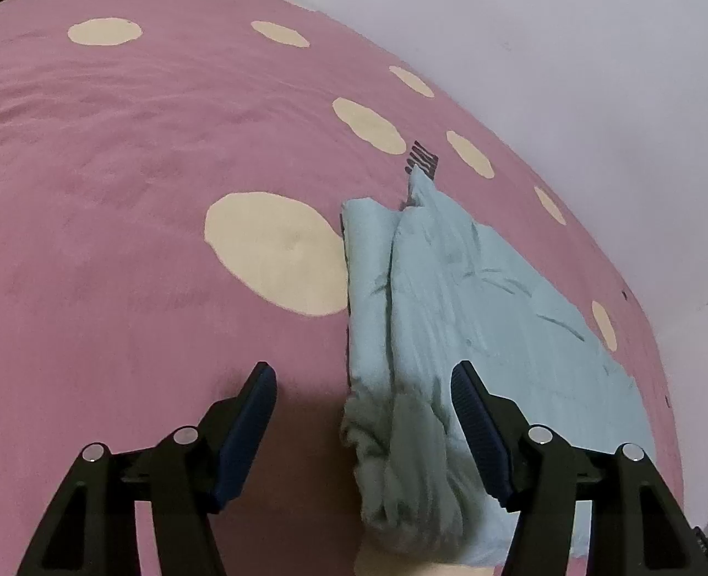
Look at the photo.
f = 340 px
Of the spot at (187, 26) and the spot at (468, 13), which is a longer way from the camera? spot at (468, 13)
How far away from the viewer does the spot at (571, 160) sit, in m? Just the number. 0.660
Identify the one closer to the camera: the spot at (309, 516) or the spot at (464, 6). spot at (309, 516)
